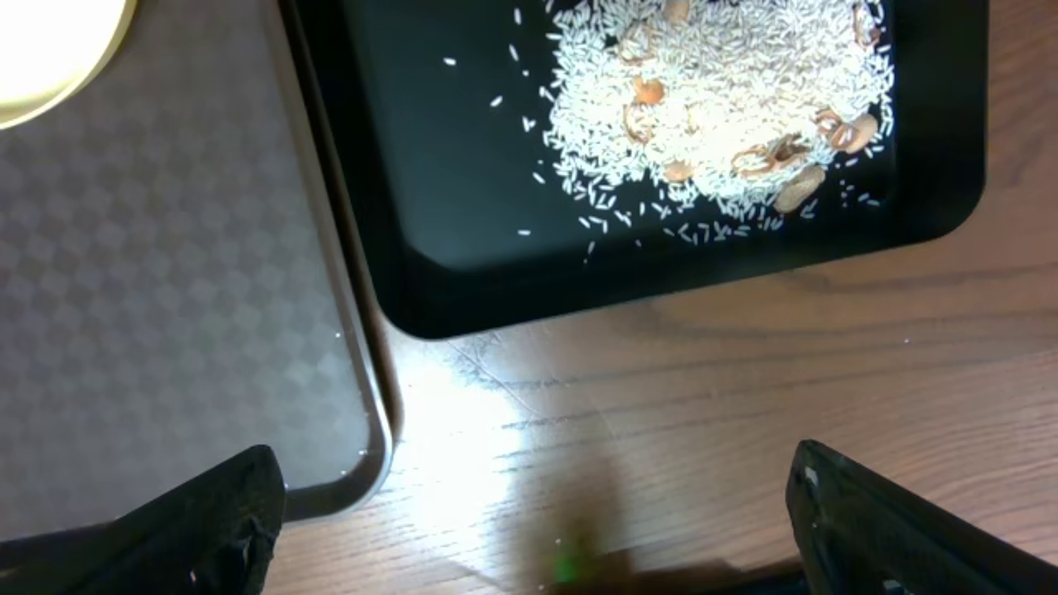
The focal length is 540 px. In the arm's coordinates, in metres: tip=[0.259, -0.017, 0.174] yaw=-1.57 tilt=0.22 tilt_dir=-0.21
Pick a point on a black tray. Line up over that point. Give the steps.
Black tray: at (432, 157)
Going straight down, the gripper lands at: (509, 289)
Offset right in the picture ≈ -0.037 m
Offset up in the picture ≈ 0.064 m
Picture right, in the arm's axes = (cos(yaw), sin(yaw)) = (cos(-1.57), sin(-1.57)) = (0.001, -1.000)
Picture up, in the arm's axes = (-sin(yaw), cos(yaw)) = (1.000, 0.001)
Move = offset right × picture right + offset up × picture up = -0.037 × (0.001, -1.000) + 0.064 × (1.000, 0.001) = (0.064, 0.037) m
Goal = tip + move = (0.259, -0.017) + (0.064, 0.037) = (0.323, 0.020) m
Length of the move = √(0.064² + 0.037²) = 0.074 m
Lined up before moving (within 0.02 m)? 0.074 ≥ 0.02, so no
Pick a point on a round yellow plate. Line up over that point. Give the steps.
Round yellow plate: at (60, 33)
Going straight down, the gripper lands at: (509, 289)
Offset right in the picture ≈ -0.198 m
Offset up in the picture ≈ 0.116 m
Picture right, in the arm's axes = (cos(yaw), sin(yaw)) = (cos(-1.57), sin(-1.57)) = (0.001, -1.000)
Picture up, in the arm's axes = (-sin(yaw), cos(yaw)) = (1.000, 0.001)
Move = offset right × picture right + offset up × picture up = -0.198 × (0.001, -1.000) + 0.116 × (1.000, 0.001) = (0.116, 0.198) m
Goal = tip + move = (0.259, -0.017) + (0.116, 0.198) = (0.375, 0.181) m
Length of the move = √(0.116² + 0.198²) = 0.229 m
Lined up before moving (within 0.02 m)? 0.229 ≥ 0.02, so no
